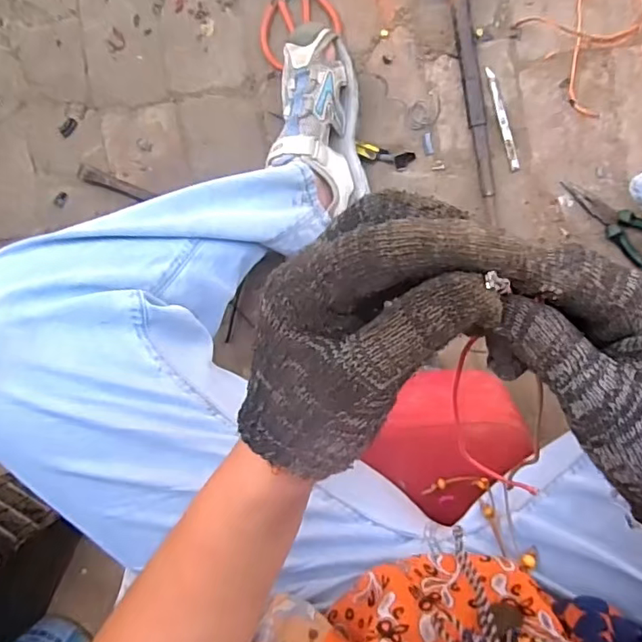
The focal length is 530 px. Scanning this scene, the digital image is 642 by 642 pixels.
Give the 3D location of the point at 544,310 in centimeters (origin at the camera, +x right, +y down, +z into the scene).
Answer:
(9.3, -0.4, 21.3)

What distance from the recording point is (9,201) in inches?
32.81

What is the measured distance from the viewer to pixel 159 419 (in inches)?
15.64

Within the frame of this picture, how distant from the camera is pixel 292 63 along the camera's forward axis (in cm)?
65.7

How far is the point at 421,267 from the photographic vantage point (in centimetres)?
18.8

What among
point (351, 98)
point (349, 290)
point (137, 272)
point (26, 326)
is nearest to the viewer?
point (349, 290)

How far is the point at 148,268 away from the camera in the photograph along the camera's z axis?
447 mm

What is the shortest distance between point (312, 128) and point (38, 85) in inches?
17.73

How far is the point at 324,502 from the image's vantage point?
0.446 metres

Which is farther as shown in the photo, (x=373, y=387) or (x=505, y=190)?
(x=505, y=190)

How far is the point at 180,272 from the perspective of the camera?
1.555 ft

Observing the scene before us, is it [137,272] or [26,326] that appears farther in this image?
[137,272]

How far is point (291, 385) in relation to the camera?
0.205 meters

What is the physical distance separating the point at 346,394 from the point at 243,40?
0.690 meters

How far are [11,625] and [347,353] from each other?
2.754 feet

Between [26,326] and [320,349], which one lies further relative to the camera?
[26,326]

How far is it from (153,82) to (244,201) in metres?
0.341

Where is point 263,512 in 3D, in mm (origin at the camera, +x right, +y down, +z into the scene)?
(-24, 83, 237)

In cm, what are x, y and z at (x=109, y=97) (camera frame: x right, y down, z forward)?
(-29.8, -32.1, 78.8)

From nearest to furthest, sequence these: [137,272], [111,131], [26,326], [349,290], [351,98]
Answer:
[349,290] → [26,326] → [137,272] → [351,98] → [111,131]

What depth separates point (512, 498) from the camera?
44.7 cm

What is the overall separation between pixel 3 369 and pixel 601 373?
0.351 m

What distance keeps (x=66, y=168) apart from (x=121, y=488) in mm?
582
